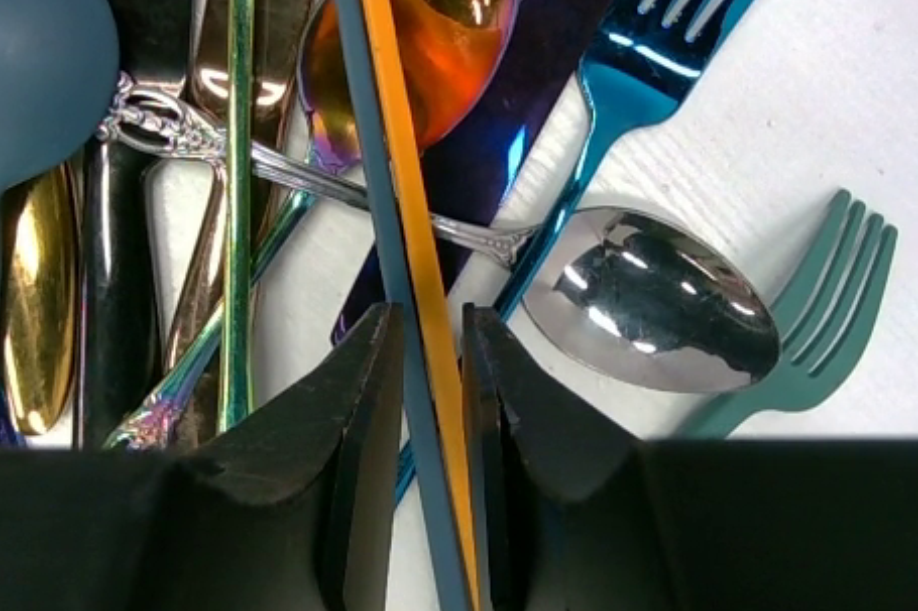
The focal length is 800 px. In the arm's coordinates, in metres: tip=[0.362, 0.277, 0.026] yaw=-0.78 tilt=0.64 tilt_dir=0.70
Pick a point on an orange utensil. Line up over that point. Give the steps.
Orange utensil: at (378, 33)
Where the gripper would land: (428, 321)
Offset right in the picture: about -0.008 m
Offset up in the picture: about 0.052 m
Picture right, in the arm's axes = (cos(yaw), sin(yaw)) = (cos(-0.78), sin(-0.78)) = (0.711, -0.703)
Picture up, in the arm's axes = (-sin(yaw), cos(yaw)) = (0.703, 0.711)
Move = offset right * picture right + offset up * picture up = -0.008 * (0.711, -0.703) + 0.052 * (0.703, 0.711) = (0.031, 0.043) m
New position = tip + move = (0.362, 0.277) + (0.031, 0.043) = (0.393, 0.320) m
Distance to move = sqrt(0.031^2 + 0.043^2) = 0.053 m
Lined up already (within 0.02 m)? 0.053 >= 0.02, so no
